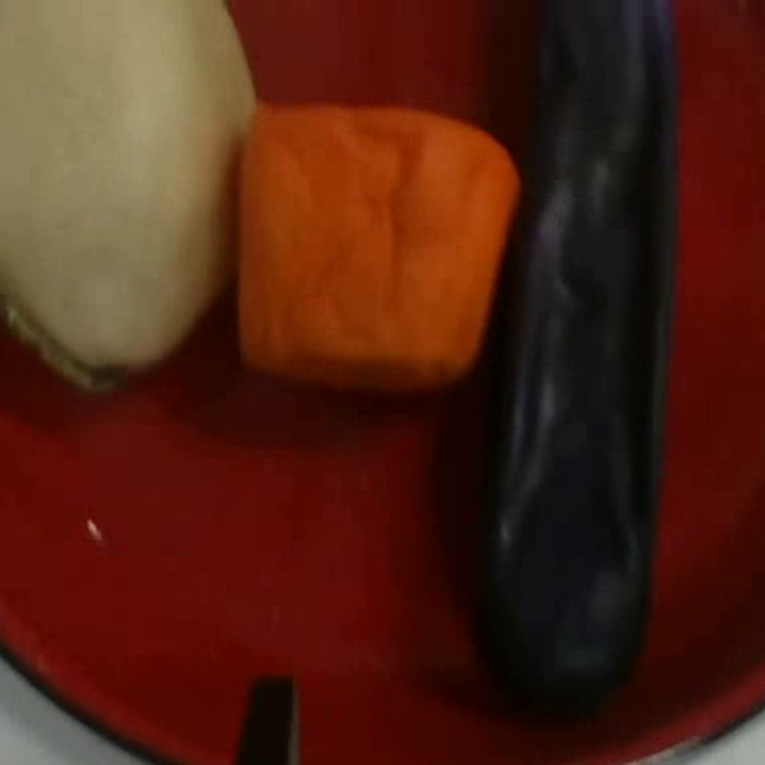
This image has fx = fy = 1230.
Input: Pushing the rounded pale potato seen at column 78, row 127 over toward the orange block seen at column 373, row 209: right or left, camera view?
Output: right
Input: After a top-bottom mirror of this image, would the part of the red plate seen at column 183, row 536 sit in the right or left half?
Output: left
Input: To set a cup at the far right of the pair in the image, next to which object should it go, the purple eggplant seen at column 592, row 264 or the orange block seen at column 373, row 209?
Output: the purple eggplant
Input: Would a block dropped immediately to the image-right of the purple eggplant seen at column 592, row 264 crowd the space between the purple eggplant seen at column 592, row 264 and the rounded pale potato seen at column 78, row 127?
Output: no
